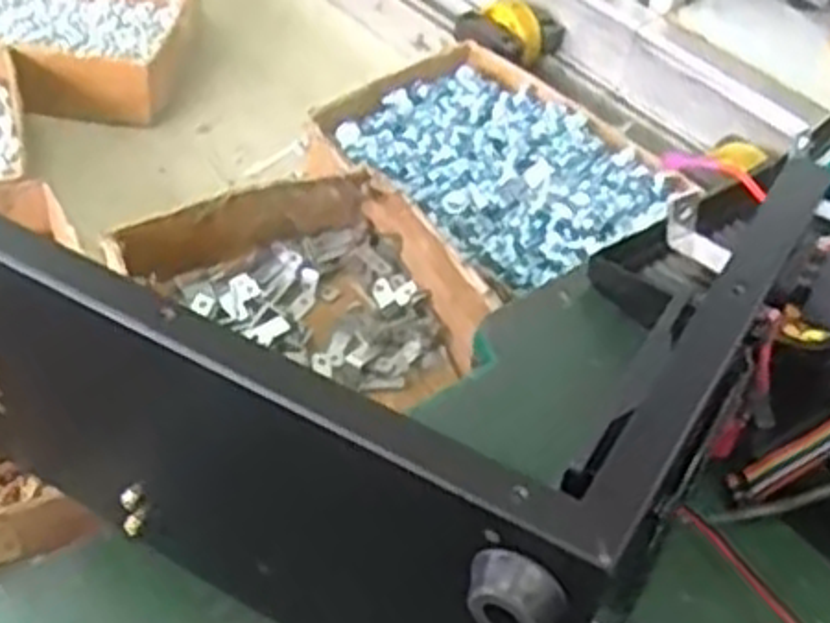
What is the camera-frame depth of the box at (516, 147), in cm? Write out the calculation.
Edge pixels: (311, 113), (694, 186)
True size across the view: about 23.3 cm
Size in the image = sqrt((694 - 311)^2 + (186 - 113)^2) = 390 px
Focal length: about 1090 px
Distance = focal length * true size / size in the image = 1090 * 23.3 / 390 = 65.1 cm
